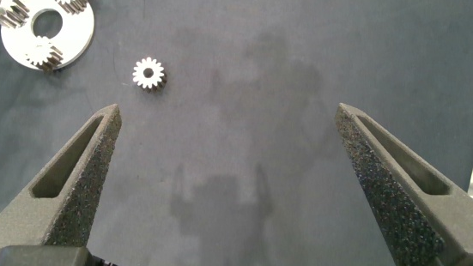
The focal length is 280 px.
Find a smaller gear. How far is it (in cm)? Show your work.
Pixel: (45, 57)
Opposite edges: (36, 67), (52, 45)
Apparent span = √((52 − 36)² + (67 − 45)²) = 27 px
Actual span ≈ 3.9 cm
Depth = focal length × actual span ÷ apparent span = 280 × 3.9 ÷ 27 = 40.4 cm
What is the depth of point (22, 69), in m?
0.410
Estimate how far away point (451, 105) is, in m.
0.373
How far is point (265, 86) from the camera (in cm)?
38.9
